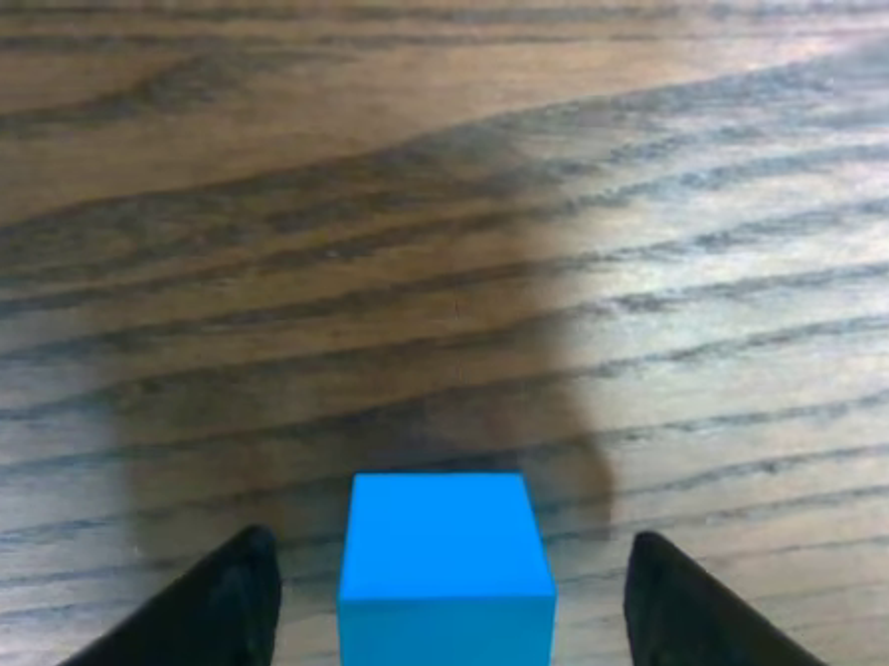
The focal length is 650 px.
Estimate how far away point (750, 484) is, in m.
0.101
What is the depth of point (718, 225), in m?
0.086
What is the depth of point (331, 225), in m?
0.082
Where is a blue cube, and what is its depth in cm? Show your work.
Position in the image: (448, 593)
Edges: (339, 594), (555, 594)
Size in pixels = 555 - 339 = 216 px
True size ≈ 2.5 cm
Distance from the camera = focal length · true size / size in pixels = 650 · 2.5 / 216 = 7.5 cm
